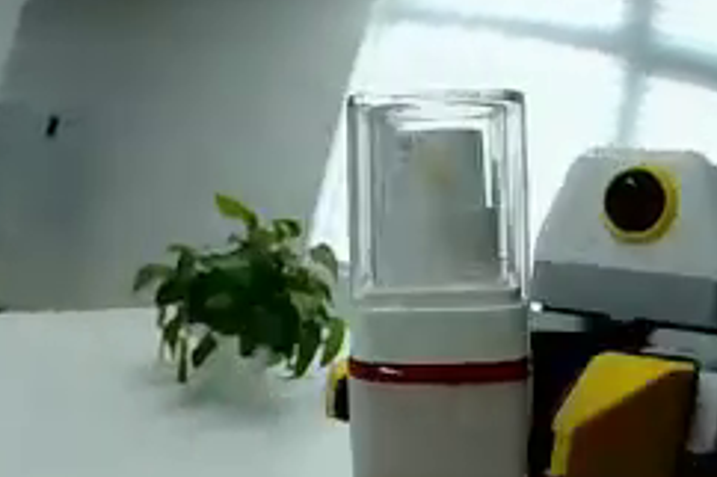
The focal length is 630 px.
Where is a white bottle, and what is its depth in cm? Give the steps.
Pixel: (439, 179)
Edges: (351, 416), (528, 416)
Span in the image = 528 − 351 = 177 px
Physical span ≈ 2.8 cm
Depth = focal length × physical span ÷ span in the image = 630 × 2.8 ÷ 177 = 10.0 cm
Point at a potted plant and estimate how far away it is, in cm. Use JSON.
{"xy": [253, 297], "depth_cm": 105.0}
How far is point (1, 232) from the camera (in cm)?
325.9
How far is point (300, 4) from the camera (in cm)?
281.7
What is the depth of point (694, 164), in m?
0.202
